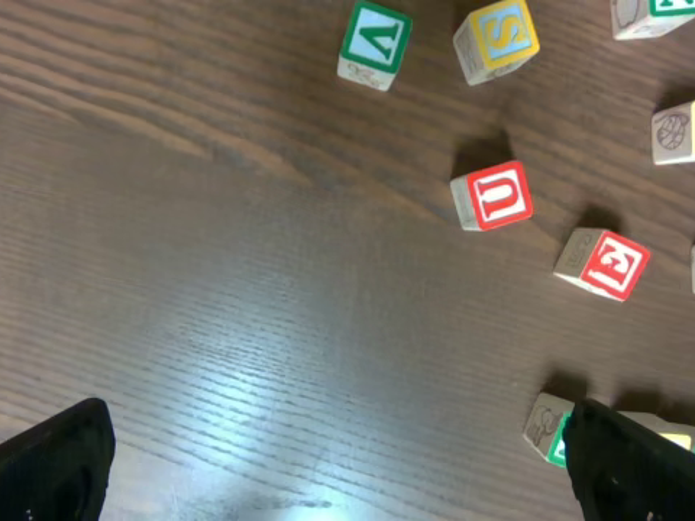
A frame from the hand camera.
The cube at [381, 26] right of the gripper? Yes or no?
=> yes
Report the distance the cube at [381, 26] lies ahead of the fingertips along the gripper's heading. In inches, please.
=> Something like 7.4 in.
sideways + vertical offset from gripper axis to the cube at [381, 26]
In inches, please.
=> The gripper should go 0.9 in right and 2.9 in up.
